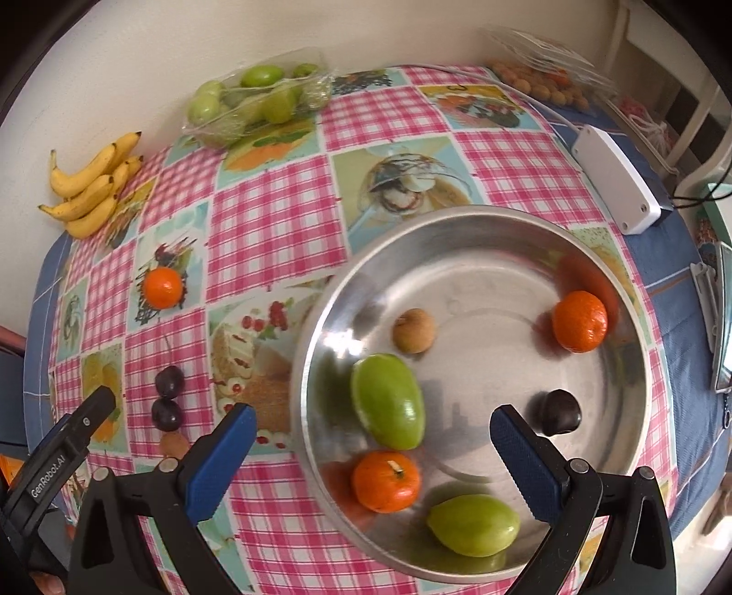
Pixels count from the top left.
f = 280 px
spatial distance the steel bowl at <492, 271> to the brown fruit at <412, 333>: 7.7 cm
the brown fruit at <412, 333> width estimate: 2.5 cm
